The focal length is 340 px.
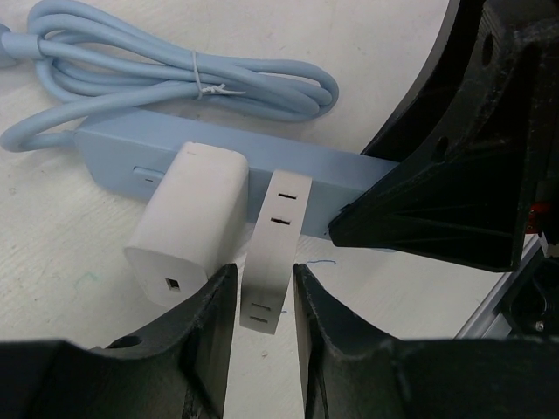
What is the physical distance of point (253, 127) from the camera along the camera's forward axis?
23.5cm

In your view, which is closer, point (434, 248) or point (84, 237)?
point (434, 248)

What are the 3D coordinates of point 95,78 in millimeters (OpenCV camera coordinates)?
(-94, -66, 167)

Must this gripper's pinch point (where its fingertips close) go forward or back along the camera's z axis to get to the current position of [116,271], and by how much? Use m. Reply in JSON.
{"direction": "forward", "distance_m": 0.053}

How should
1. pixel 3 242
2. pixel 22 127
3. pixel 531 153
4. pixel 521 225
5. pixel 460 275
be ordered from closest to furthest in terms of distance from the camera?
pixel 531 153 < pixel 521 225 < pixel 22 127 < pixel 3 242 < pixel 460 275

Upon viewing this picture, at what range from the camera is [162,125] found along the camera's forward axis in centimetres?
16.0

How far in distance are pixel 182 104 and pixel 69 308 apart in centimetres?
14.0

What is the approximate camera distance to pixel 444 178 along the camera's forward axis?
0.393 ft

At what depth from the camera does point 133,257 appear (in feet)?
0.397

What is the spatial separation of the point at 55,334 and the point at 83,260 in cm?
4.3

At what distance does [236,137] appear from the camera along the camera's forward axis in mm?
162

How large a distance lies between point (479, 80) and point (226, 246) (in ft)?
0.337

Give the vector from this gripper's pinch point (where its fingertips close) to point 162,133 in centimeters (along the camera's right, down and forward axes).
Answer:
(-4.8, -6.1, 0.8)

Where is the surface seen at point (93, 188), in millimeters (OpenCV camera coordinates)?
(-113, -14, 199)

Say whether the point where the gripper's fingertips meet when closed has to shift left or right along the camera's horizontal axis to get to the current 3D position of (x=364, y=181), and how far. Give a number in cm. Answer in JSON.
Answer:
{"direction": "right", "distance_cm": 4.5}

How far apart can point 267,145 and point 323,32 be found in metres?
0.147

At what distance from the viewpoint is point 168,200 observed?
0.128m

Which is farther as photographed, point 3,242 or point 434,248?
point 3,242

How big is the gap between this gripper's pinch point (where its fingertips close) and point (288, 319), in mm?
104

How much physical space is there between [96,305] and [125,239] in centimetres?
4.1

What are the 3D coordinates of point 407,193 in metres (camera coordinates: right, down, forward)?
(0.047, -0.007, 0.132)

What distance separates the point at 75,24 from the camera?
16.1 centimetres

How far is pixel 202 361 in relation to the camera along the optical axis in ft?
0.255

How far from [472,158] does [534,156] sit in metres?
0.016

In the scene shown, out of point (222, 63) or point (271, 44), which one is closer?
point (222, 63)

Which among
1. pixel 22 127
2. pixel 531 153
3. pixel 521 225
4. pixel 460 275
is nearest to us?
pixel 531 153

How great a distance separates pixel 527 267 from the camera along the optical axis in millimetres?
321
